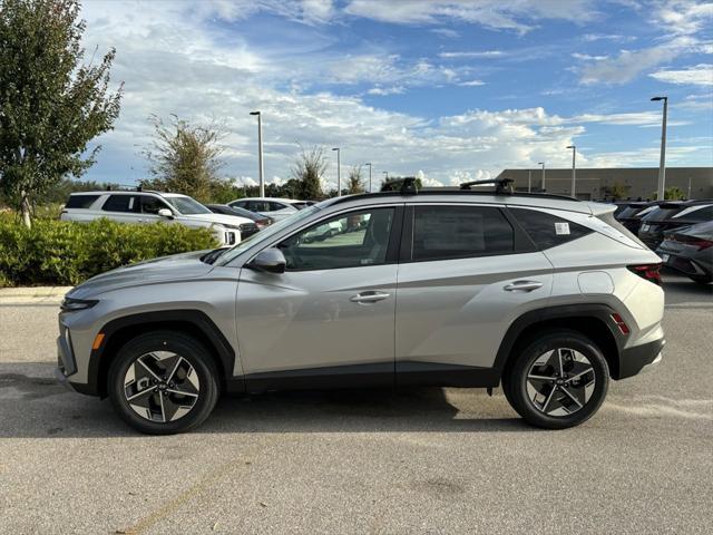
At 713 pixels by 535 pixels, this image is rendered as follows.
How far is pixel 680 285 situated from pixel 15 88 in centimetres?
1330

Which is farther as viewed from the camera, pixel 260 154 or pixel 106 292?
pixel 260 154

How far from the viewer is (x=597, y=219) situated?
432 centimetres

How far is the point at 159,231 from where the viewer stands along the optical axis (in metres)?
10.4

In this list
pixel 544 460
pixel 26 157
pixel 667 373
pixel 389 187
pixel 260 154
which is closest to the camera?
pixel 544 460

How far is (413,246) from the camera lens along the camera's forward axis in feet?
13.5

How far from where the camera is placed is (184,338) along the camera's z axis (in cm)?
395

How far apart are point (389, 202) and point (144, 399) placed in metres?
2.24

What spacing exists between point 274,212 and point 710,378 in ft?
57.8

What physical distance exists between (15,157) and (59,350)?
9182 millimetres

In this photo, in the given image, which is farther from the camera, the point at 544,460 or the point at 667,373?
the point at 667,373

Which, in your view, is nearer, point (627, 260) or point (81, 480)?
point (81, 480)

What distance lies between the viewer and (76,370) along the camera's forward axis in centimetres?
399

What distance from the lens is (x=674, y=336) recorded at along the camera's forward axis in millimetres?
7008

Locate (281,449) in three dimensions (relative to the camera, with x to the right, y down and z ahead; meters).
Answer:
(-0.51, 1.22, 3.86)

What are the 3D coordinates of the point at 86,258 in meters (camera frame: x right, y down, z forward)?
(-4.55, -0.16, 9.69)

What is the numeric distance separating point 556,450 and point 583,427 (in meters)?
0.54

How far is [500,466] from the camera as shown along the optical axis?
3.63 meters

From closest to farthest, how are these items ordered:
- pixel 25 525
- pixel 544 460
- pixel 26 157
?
pixel 25 525
pixel 544 460
pixel 26 157

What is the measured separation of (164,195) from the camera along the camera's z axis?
13688mm

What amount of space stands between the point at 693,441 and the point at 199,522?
334 centimetres

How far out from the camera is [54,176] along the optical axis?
1194cm

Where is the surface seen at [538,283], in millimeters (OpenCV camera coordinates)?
(1276, 113, 4027)
